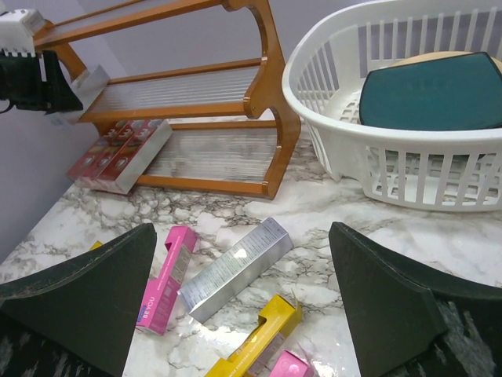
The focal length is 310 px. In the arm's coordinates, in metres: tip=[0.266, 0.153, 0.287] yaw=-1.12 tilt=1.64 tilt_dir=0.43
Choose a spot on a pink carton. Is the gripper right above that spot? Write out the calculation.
Pink carton: at (161, 292)
Going straight down, the gripper lands at: (327, 373)
Offset right in the image ≈ -0.208 m
Offset up in the image ≈ 0.108 m
Image right, in the arm's axes = (cos(yaw), sin(yaw)) = (cos(-1.12), sin(-1.12)) = (0.436, -0.900)
Image up, in the arm's axes = (-sin(yaw), cos(yaw)) = (0.900, 0.436)
Move = offset right · image right + offset up · image up = -0.208 · (0.436, -0.900) + 0.108 · (0.900, 0.436) = (0.007, 0.234) m
Target = tip + move = (0.266, 0.153) + (0.007, 0.234) = (0.273, 0.387) m
Distance to move = √(0.007² + 0.234²) = 0.234 m
Lined up (within 0.02 m)? 0.234 ≥ 0.02, so no
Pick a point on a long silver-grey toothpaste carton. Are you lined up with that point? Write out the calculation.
Long silver-grey toothpaste carton: at (218, 283)
Going straight down, the gripper lands at: (327, 373)
Offset right in the image ≈ -0.119 m
Offset up in the image ≈ 0.107 m
Image right, in the arm's axes = (cos(yaw), sin(yaw)) = (cos(-1.12), sin(-1.12)) = (0.436, -0.900)
Image up, in the arm's axes = (-sin(yaw), cos(yaw)) = (0.900, 0.436)
Move = offset right · image right + offset up · image up = -0.119 · (0.436, -0.900) + 0.107 · (0.900, 0.436) = (0.044, 0.154) m
Target = tip + move = (0.266, 0.153) + (0.044, 0.154) = (0.310, 0.307) m
Distance to move = √(0.044² + 0.154²) = 0.160 m
Lined up (within 0.02 m)? 0.160 ≥ 0.02, so no
